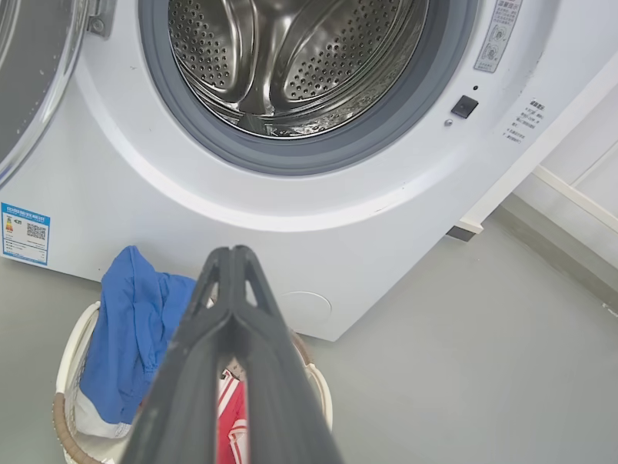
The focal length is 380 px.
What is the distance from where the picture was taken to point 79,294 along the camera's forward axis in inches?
22.24

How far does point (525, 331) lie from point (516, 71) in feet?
3.076

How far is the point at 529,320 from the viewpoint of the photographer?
4.060 feet

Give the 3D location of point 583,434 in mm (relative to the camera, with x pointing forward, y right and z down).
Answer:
(955, 624, 464)

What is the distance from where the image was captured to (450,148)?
50.6cm

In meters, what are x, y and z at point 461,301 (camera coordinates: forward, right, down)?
(1.137, 0.414, 0.193)

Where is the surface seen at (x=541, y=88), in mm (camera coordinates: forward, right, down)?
(451, 247, -155)

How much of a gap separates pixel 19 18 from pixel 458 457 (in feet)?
2.901

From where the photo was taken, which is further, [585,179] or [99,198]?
[585,179]

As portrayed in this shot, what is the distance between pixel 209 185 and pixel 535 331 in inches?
43.49

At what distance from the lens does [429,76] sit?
0.447 meters

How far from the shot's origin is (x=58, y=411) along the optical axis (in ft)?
1.042

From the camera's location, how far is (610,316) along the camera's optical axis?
1541 millimetres

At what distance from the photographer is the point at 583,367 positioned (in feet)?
3.847

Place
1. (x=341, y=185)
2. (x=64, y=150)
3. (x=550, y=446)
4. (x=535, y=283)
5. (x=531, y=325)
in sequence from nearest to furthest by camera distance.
1. (x=64, y=150)
2. (x=341, y=185)
3. (x=550, y=446)
4. (x=531, y=325)
5. (x=535, y=283)

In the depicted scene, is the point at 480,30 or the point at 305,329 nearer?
the point at 480,30

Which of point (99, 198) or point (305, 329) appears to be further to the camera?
point (305, 329)

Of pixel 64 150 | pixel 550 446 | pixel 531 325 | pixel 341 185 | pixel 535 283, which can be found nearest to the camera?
pixel 64 150

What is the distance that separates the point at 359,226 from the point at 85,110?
0.380 meters

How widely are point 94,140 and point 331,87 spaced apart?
531mm

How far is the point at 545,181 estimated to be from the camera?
6.113ft

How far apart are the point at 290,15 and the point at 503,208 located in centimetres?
138.7

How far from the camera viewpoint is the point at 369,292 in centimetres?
65.1
